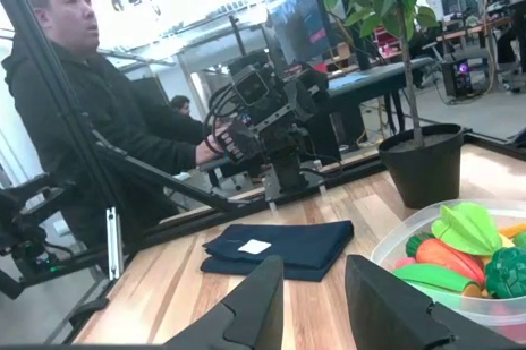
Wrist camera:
Gripper frame: the toy produce at (x=519, y=270)'s up/down offset from the tool axis?
A: 8 centimeters down B: 8 centimeters up
A: 8 centimeters down
Left of the end effector or right of it, where's the toy produce at (x=519, y=270)?
A: right B: left
A: right
The toy produce at (x=519, y=270) is how far from the camera?
A: 13 centimeters B: 27 centimeters C: 58 centimeters
B: 27 centimeters
